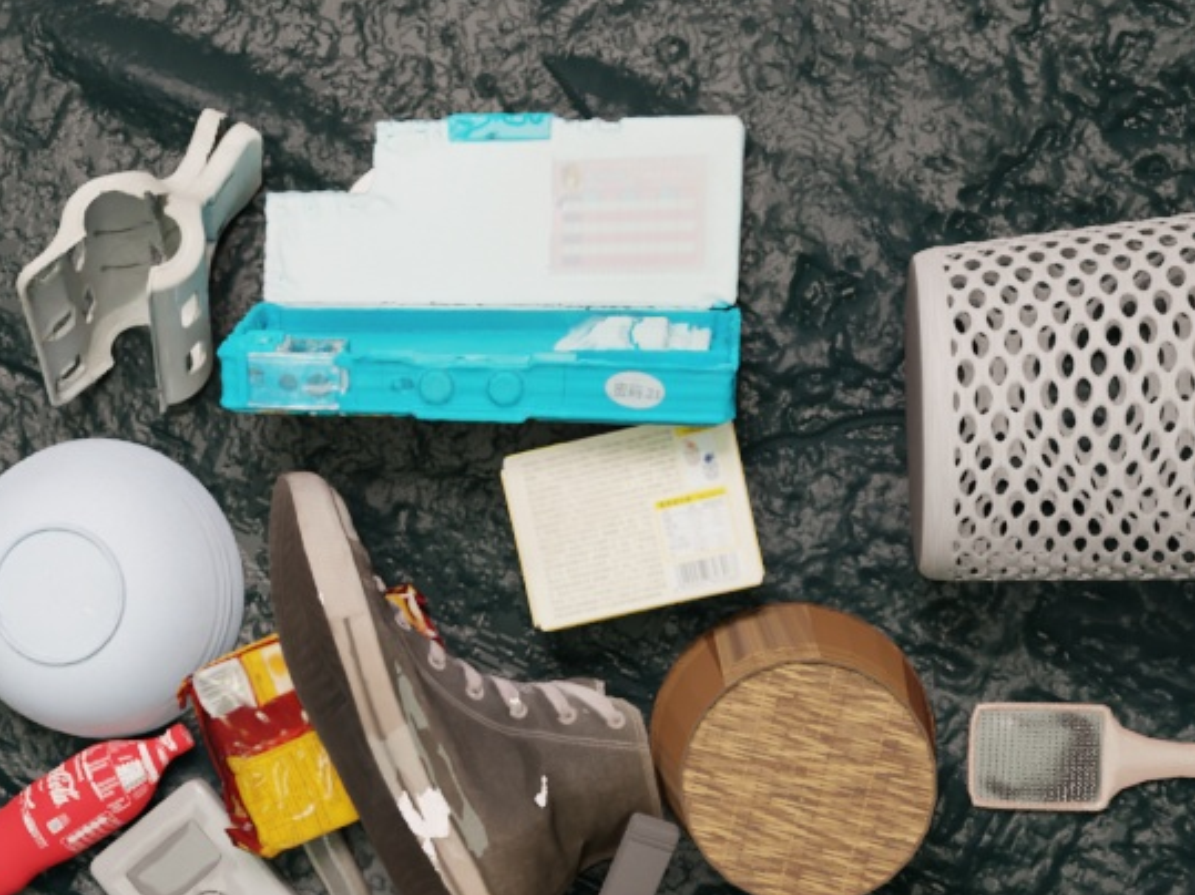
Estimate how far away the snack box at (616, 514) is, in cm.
94.2
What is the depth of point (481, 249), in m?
0.89
